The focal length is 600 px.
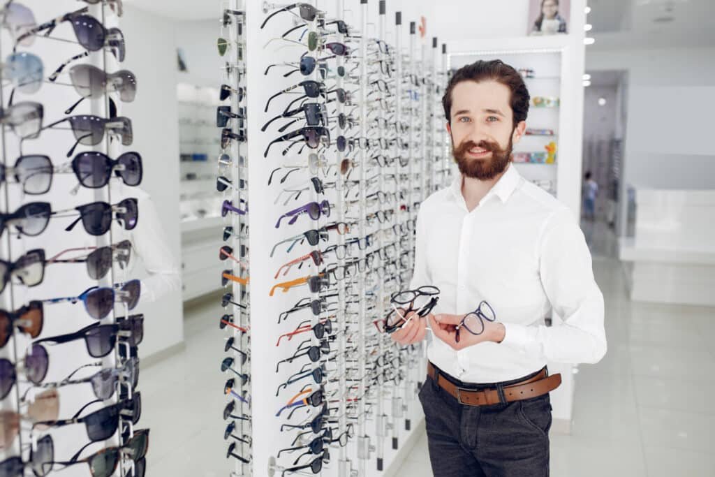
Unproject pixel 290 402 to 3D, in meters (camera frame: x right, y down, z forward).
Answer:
(-0.24, 0.60, 2.20)

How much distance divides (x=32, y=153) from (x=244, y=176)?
2.37ft

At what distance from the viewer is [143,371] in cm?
191

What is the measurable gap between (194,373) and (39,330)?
0.95 meters

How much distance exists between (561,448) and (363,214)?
2.31 metres

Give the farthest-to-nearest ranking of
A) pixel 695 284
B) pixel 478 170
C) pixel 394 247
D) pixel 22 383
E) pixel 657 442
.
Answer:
pixel 695 284, pixel 657 442, pixel 394 247, pixel 478 170, pixel 22 383

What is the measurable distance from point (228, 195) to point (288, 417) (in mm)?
828

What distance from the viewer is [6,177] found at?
1086mm

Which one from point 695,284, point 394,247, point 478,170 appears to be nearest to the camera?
point 478,170

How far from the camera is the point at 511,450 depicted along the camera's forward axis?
1.76m

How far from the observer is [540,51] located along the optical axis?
13.1 ft

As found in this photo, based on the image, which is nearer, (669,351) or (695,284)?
(669,351)

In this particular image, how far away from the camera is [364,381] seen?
288 centimetres

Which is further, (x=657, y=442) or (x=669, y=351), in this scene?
(x=669, y=351)

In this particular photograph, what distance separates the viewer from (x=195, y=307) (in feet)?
6.77

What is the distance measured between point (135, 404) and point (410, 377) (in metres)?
2.60

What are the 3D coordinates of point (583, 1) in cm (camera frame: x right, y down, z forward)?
(146, -153, 392)

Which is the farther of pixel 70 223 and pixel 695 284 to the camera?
pixel 695 284

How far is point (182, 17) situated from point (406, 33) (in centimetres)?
202

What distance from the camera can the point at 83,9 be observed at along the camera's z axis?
1.20 metres

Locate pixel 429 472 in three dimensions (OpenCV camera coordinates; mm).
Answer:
(425, 1374, 3553)

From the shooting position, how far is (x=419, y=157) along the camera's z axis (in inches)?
144

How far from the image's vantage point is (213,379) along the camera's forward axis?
2066 mm
